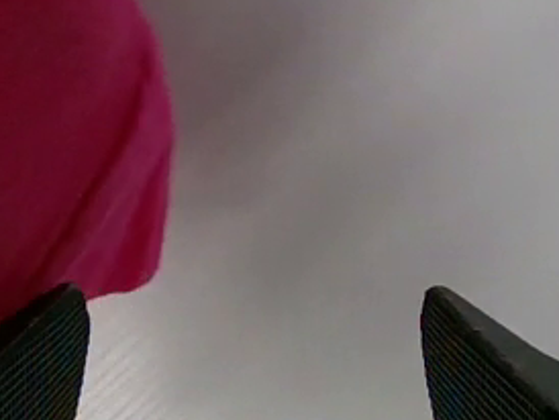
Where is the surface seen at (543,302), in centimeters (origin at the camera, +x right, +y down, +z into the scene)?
(10.1, 3.5, 30.7)

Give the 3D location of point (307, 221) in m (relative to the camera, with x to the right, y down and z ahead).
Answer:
(0.010, 0.004, 0.306)

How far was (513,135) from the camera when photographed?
1.027 feet

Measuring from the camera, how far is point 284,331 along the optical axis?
11.89 inches

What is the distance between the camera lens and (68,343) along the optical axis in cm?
13.6

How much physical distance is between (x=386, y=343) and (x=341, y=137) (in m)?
0.080

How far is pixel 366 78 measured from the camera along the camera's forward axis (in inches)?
12.32

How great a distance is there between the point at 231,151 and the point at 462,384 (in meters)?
0.195

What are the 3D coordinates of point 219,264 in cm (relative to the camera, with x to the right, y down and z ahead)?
(-2.3, 2.0, 30.4)

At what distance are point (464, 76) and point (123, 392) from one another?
179 millimetres

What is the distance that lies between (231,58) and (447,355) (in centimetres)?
20.1

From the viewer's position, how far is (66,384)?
0.440ft

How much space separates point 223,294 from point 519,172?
0.124 m

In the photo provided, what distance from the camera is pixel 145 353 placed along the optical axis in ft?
0.982

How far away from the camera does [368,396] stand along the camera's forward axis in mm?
301

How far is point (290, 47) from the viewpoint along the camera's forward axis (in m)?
0.313

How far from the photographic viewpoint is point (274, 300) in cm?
30.3

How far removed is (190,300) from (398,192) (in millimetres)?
90
